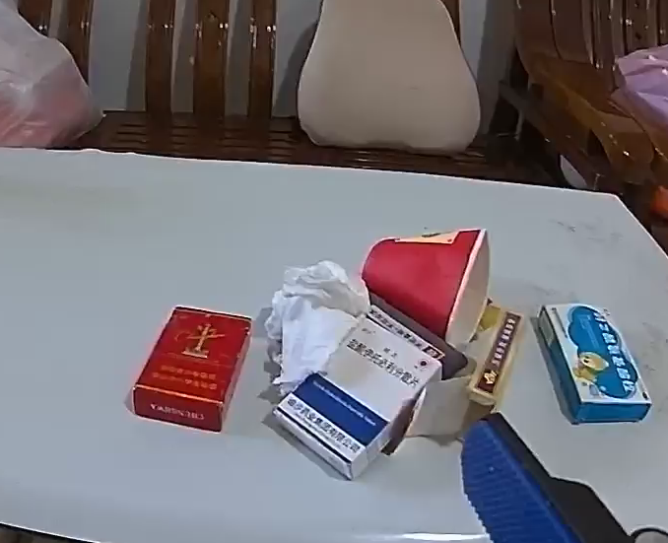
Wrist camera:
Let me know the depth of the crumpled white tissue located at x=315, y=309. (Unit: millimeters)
Approximately 380 millimeters
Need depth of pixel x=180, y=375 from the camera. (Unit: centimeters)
Approximately 35.0 centimeters
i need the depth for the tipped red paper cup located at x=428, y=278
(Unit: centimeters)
Approximately 41.9 centimeters
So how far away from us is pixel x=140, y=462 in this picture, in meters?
Approximately 0.318 meters
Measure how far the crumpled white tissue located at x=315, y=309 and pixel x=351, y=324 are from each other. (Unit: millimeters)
Approximately 25 millimeters
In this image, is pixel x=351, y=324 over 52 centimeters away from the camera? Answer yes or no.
No
